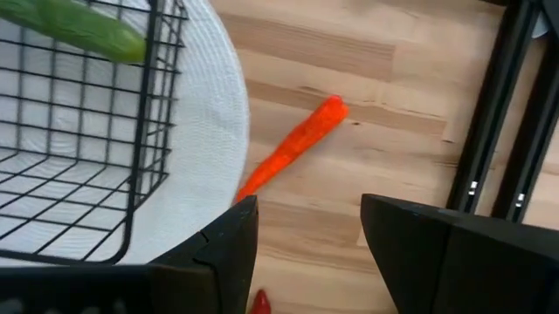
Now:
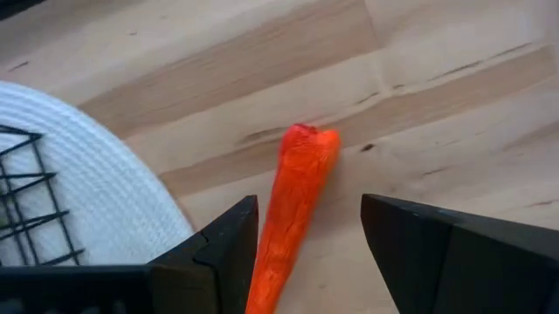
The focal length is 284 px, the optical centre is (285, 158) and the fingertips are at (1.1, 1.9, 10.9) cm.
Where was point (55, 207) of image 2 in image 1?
[173, 66]
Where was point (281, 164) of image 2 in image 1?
[320, 109]
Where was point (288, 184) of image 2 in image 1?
[321, 120]
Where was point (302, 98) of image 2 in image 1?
[340, 84]
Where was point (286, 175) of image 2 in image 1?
[319, 115]
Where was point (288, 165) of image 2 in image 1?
[323, 111]
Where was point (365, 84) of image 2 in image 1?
[371, 94]
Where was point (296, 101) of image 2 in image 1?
[336, 83]
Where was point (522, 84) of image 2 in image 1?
[430, 131]
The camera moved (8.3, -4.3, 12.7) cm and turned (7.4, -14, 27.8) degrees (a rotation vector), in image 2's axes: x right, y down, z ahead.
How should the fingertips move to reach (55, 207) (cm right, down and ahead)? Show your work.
Same point in image 1: (173, 66)
Lens distortion: small
Corrected for the turn = (173, 66) rotated by (-7.4, 14, -27.8) degrees = (228, 150)
Parallax in x = 228 - 55 = 173 px
Pixels from centre = 228 - 285 = -57 px
Depth = (focal length · move right - pixels from centre · move ahead) / parallax = (284 · 8.3 - (-57) · 12.7) / 173 = (2357.2 - (-723.9)) / 173 = 3081.1 / 173 = 17.8 cm
Right of the camera ≈ -14.6 cm
Down from the camera ≈ 3.1 cm
From the fingertips = (right, down, depth) - fingertips = (-14.6, 3.1, 17.8) - (1.1, 1.9, 10.9) = (-15.7, 1.2, 6.9) cm
Between the fingers? no
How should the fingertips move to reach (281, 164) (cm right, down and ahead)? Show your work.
Same point in image 1: (320, 109)
Lens distortion: small
Corrected for the turn = (320, 109) rotated by (-7.4, 14, -27.8) degrees = (370, 115)
Parallax in x = 370 - 281 = 89 px
Pixels from centre = 370 - 285 = 85 px
Depth = (focal length · move right - pixels from centre · move ahead) / parallax = (284 · 8.3 - 85 · 12.7) / 89 = (2357.2 - 1079.5) / 89 = 1277.7 / 89 = 14.4 cm
Right of the camera = (x - centre x) · depth / focal length = (281 - 285) · 14.4 / 284 = -0.2 cm
Down from the camera = (y - centre y) · depth / focal length = (164 - 158) · 14.4 / 284 = 0.3 cm
From the fingertips = (right, down, depth) - fingertips = (-0.2, 0.3, 14.4) - (1.1, 1.9, 10.9) = (-1.3, -1.6, 3.5) cm
Between the fingers? no
